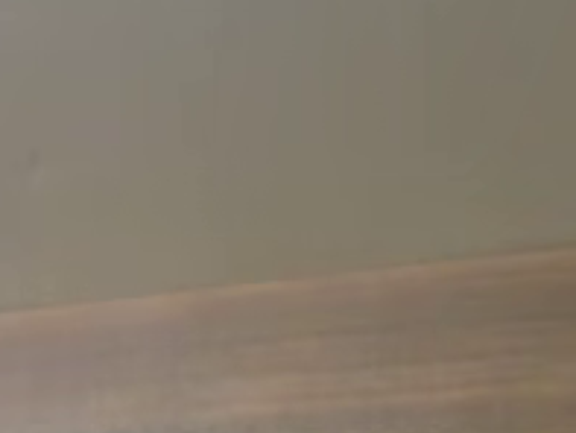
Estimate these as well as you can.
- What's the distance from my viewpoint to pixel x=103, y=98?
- Pixel x=103, y=98 sits about 68.0 centimetres away.
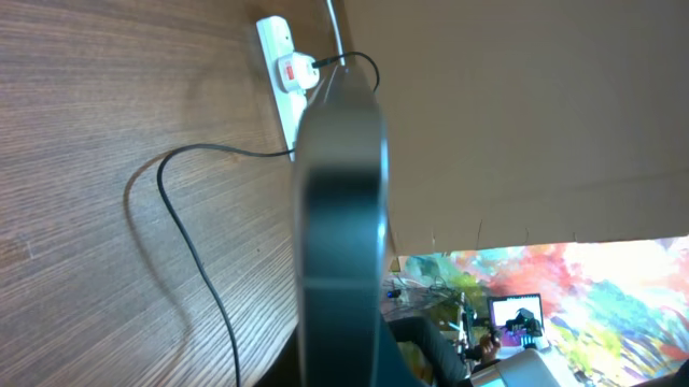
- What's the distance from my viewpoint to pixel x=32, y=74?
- Pixel x=32, y=74 sits about 22.9 centimetres away.
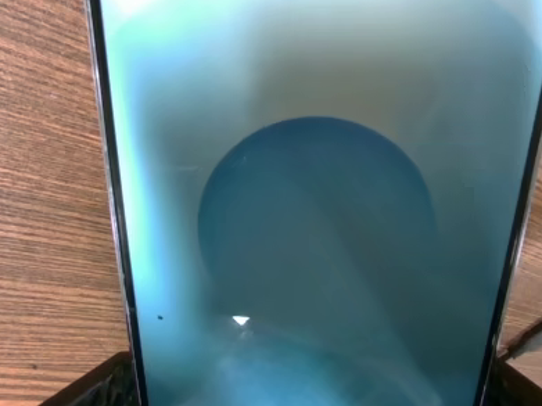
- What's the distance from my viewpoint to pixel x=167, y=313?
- Pixel x=167, y=313 sits about 8.1 centimetres away.
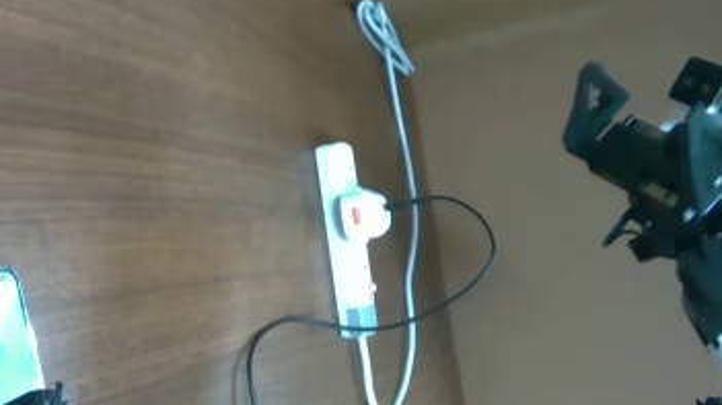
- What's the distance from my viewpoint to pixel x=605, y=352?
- Pixel x=605, y=352 sits about 98.7 centimetres away.
